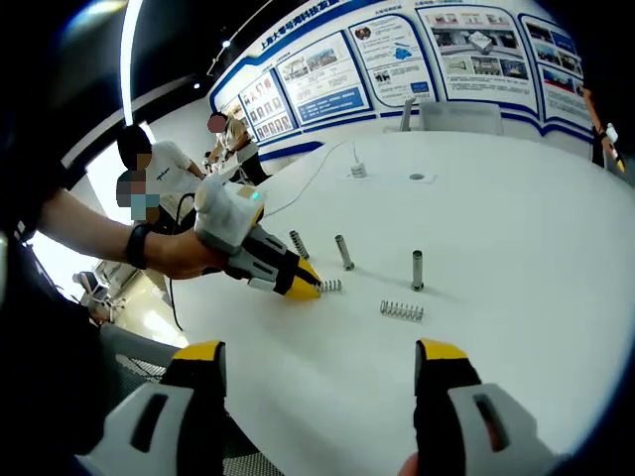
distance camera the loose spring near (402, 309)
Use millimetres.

roughly 223 mm

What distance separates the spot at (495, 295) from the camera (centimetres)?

roughly 18.3 cm

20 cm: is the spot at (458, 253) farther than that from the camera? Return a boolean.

true

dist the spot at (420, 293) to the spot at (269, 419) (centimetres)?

roughly 23.3 cm

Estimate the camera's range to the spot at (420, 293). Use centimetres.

roughly 23.5 cm

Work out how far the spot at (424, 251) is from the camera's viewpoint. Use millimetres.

roughly 283 mm

